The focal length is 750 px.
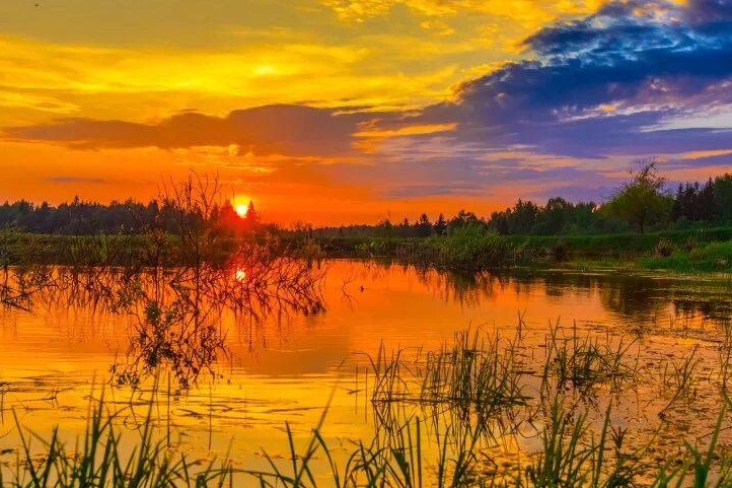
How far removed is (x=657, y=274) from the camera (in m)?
32.7

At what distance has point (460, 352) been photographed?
34.1ft

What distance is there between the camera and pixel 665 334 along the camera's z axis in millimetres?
13331

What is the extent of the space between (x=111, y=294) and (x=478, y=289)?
1148cm

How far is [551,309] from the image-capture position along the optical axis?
17.7 metres

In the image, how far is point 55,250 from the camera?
4267cm

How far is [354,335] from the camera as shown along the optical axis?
13272 mm

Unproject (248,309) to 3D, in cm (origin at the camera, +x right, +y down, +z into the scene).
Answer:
(-273, 154, 1735)

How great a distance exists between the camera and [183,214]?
22.3 meters

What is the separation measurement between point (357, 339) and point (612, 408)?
18.5ft

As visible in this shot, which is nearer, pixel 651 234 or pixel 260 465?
pixel 260 465

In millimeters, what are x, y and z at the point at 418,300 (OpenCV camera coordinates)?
(1422, 1557, 20341)

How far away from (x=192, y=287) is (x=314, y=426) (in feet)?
52.8

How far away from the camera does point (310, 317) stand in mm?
16300

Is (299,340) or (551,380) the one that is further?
(299,340)

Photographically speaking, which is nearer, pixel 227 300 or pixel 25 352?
pixel 25 352

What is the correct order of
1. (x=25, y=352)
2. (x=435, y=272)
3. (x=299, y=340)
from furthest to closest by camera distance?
1. (x=435, y=272)
2. (x=299, y=340)
3. (x=25, y=352)

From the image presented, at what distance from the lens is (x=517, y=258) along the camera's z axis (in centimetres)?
4983

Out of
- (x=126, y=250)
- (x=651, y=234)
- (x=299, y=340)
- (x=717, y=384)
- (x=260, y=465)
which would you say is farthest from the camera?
(x=651, y=234)

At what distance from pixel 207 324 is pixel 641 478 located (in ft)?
34.1

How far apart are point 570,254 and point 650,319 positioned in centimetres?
4385

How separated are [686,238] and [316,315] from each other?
1697 inches

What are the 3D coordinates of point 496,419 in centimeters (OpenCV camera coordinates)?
(127, 172, 726)
